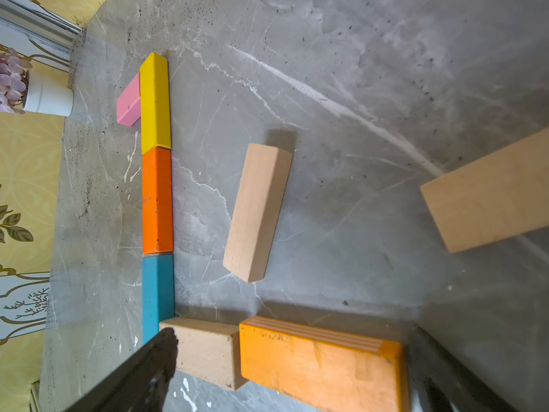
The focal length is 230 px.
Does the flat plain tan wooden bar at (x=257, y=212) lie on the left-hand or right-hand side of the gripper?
left
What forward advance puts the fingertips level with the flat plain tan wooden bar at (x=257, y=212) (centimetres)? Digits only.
5.9
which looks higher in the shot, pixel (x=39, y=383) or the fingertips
the fingertips
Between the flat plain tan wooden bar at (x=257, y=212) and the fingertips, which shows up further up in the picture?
the flat plain tan wooden bar at (x=257, y=212)
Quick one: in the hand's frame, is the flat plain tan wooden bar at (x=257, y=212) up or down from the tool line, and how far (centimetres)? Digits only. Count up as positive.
2.5
